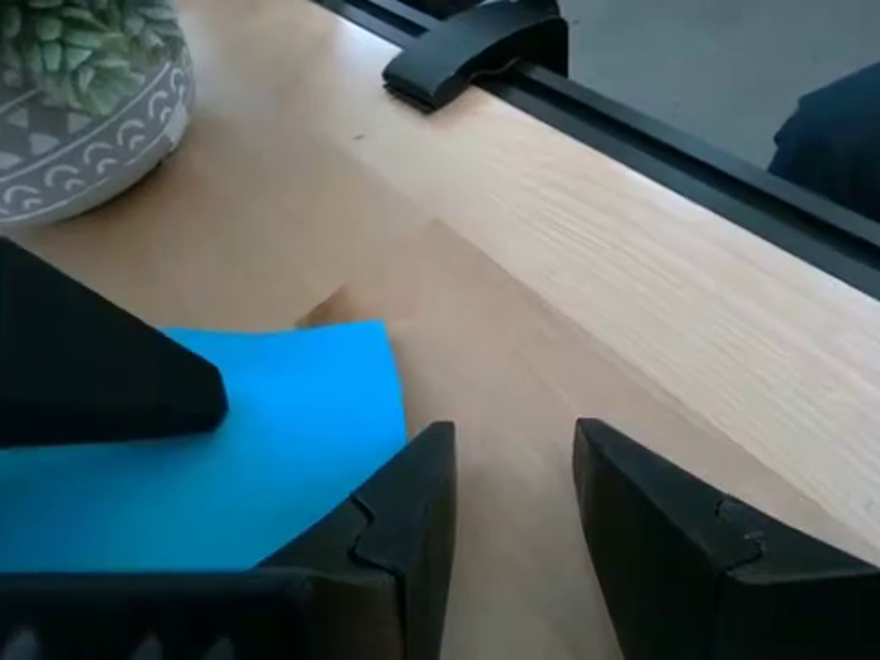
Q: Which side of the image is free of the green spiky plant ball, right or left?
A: right
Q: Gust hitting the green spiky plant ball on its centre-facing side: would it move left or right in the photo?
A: left
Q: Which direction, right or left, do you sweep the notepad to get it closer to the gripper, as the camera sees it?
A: right
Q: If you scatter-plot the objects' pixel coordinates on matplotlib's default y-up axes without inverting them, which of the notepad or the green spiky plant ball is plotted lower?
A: the green spiky plant ball
